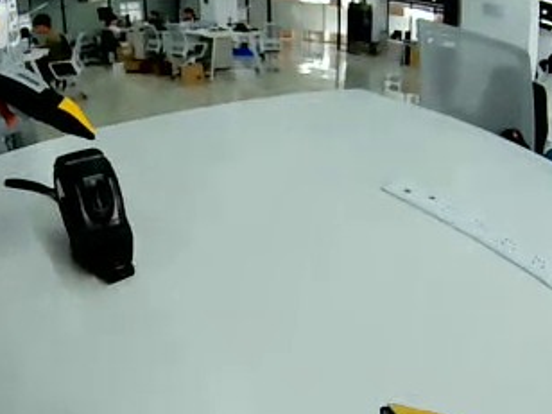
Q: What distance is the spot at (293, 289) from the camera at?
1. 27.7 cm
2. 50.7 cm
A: 1. 27.7 cm
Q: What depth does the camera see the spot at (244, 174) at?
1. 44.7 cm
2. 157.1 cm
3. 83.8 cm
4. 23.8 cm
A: 1. 44.7 cm
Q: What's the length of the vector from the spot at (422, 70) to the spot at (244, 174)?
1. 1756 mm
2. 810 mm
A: 2. 810 mm
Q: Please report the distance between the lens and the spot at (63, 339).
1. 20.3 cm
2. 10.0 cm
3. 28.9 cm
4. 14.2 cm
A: 1. 20.3 cm
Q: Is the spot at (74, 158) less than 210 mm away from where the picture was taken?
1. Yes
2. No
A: 2. No
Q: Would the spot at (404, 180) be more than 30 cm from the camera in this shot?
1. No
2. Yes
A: 2. Yes
